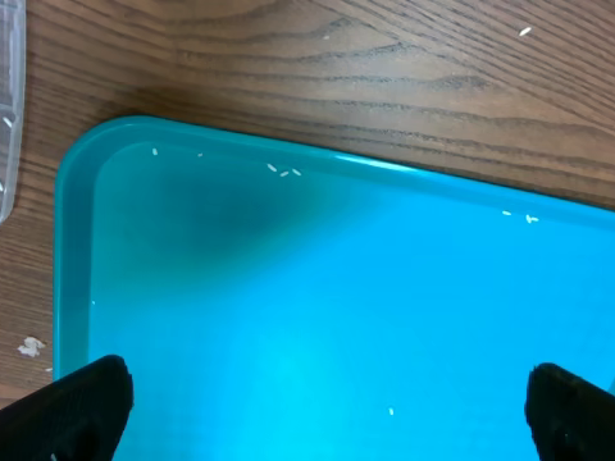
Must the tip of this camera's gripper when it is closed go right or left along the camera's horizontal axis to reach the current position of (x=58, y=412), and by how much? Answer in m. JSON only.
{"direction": "left", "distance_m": 0.047}

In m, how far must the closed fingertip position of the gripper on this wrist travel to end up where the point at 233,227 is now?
0.17

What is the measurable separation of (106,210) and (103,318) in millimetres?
72

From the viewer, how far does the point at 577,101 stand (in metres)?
0.23

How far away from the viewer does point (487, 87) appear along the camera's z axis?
229 millimetres

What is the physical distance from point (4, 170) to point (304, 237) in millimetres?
167

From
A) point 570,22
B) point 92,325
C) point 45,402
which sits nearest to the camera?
point 45,402

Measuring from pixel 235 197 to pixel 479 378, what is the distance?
0.22 metres

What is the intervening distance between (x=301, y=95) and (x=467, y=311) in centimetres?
17.9

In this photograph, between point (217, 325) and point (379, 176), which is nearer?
point (379, 176)

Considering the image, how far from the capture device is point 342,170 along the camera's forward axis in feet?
0.79

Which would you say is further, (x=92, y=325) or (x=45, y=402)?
(x=92, y=325)

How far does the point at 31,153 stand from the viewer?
0.23 meters

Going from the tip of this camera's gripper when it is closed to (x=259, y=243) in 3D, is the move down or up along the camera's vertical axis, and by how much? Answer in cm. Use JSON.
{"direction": "up", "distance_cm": 2.6}

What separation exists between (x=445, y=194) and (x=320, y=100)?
0.306 feet

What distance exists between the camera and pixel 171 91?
224mm

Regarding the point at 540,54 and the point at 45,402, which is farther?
the point at 540,54

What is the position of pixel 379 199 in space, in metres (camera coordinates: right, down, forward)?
(0.044, -0.019, 0.249)

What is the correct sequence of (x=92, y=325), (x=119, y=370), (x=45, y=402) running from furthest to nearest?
(x=92, y=325) > (x=119, y=370) > (x=45, y=402)

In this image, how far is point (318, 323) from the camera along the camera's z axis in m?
0.28

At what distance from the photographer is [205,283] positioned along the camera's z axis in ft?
0.86

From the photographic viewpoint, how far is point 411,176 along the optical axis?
0.24m

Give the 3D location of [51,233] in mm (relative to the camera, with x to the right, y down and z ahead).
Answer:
(-148, 2, 248)

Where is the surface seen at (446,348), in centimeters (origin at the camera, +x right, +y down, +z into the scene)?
(9.9, 8.4, 28.9)

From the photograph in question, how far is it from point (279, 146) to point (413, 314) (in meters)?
0.14

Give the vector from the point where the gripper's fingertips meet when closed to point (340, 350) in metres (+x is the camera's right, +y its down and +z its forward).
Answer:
(0.018, 0.048, 0.189)

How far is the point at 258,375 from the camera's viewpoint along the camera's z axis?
289 millimetres
